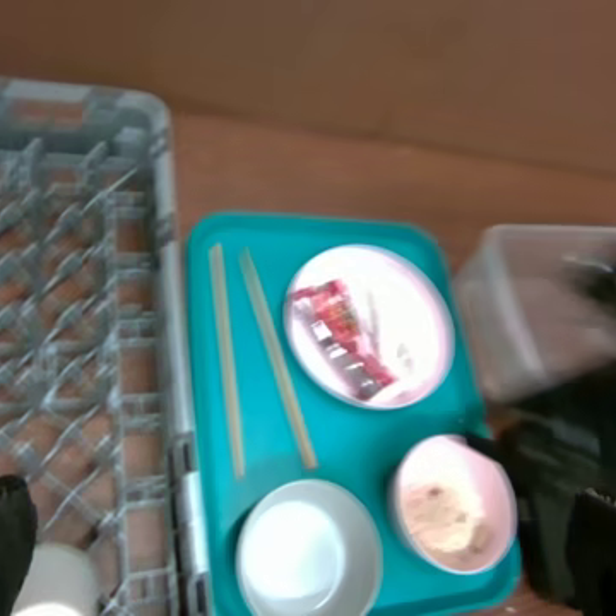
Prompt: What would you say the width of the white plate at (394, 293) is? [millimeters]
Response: 185 millimeters

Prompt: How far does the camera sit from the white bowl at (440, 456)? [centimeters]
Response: 53.4 centimeters

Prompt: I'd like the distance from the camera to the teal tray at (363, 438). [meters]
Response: 0.549 meters

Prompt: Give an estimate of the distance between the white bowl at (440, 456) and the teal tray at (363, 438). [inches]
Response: 3.0 inches

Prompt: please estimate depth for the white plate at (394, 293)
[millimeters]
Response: 620 millimeters

